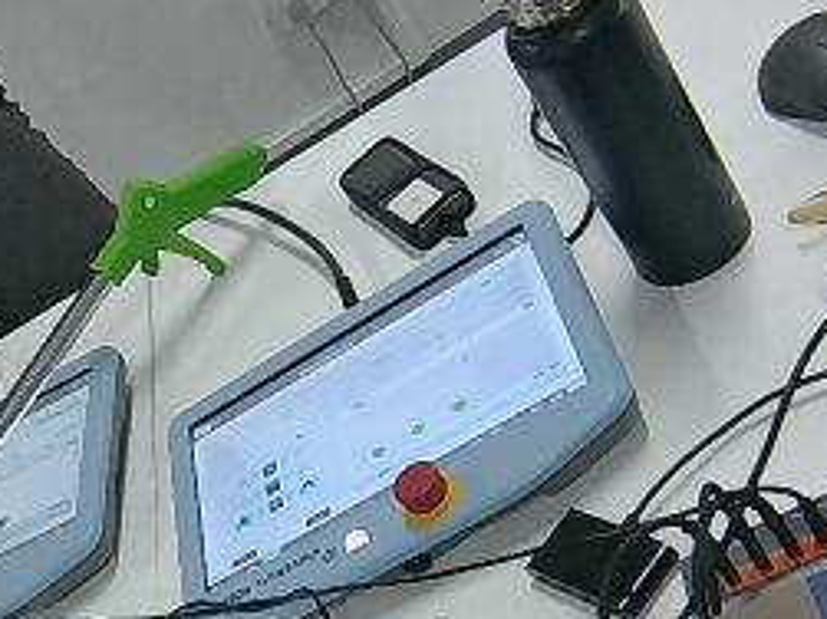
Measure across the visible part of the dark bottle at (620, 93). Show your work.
Physical size ~ 6.7 cm
Endpoints: (555, 128), (672, 66)
Apparent size = sqrt((672 - 555)**2 + (128 - 66)**2) = 132 px
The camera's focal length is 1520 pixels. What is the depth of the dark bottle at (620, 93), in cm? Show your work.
Distance from the camera = focal length * physical size / apparent size = 1520 * 6.7 / 132 = 77.2 cm
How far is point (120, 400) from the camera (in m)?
1.13
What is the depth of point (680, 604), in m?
0.75
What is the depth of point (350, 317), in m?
1.00
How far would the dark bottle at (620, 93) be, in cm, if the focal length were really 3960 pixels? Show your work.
Distance from the camera = focal length * physical size / apparent size = 3960 * 6.7 / 132 = 201.0 cm
